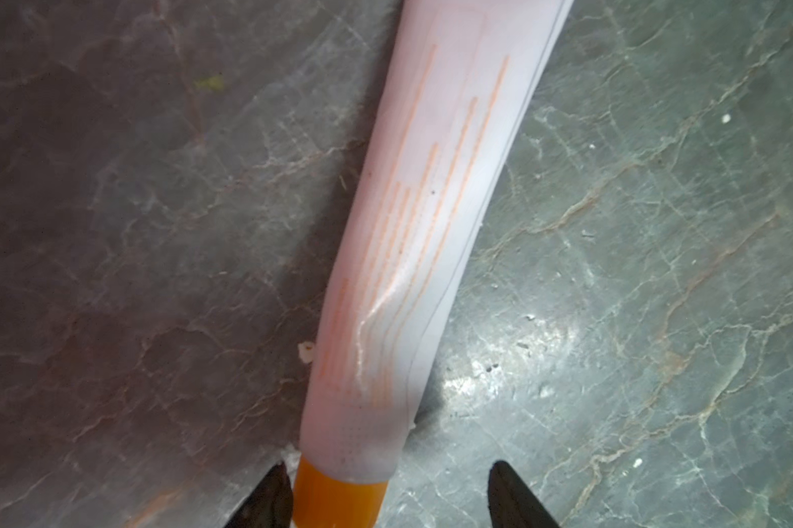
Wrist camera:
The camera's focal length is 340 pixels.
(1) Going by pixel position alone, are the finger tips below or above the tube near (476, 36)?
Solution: Below.
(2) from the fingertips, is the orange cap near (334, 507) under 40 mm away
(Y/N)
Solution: Y.
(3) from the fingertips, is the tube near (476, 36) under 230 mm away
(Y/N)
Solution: Y.
